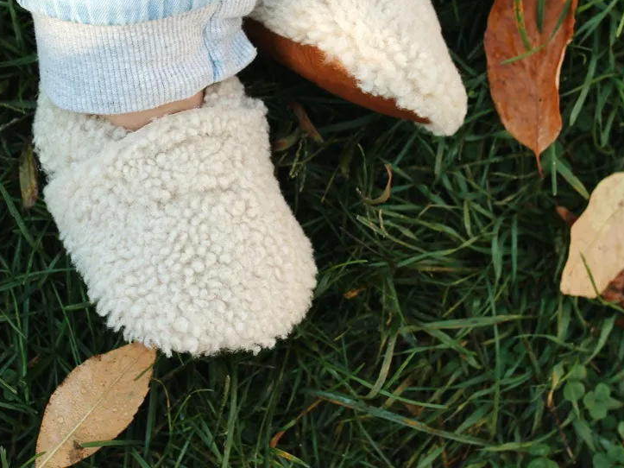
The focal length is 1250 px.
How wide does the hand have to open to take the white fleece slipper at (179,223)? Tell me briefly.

Around 8.7 centimeters, I'd say.

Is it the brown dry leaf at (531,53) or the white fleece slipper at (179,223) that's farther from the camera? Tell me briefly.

I'd go with the brown dry leaf.

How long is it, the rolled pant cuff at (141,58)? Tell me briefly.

7.0 centimeters end to end.

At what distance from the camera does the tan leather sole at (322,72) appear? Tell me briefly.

About 44.4 centimeters from the camera.

